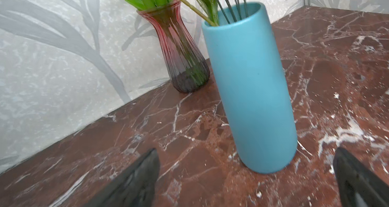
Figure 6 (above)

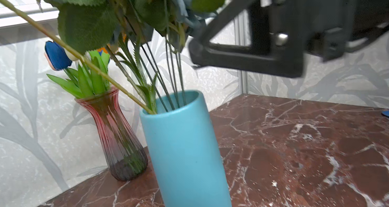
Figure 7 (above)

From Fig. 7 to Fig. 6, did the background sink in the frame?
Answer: No.
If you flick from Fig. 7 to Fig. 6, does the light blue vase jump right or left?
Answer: Right.
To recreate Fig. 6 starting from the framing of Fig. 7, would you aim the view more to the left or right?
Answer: Left.
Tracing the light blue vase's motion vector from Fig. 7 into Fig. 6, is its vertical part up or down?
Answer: Up.
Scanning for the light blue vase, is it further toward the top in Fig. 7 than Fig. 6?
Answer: No.
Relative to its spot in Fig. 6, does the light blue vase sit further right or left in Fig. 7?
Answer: Left.
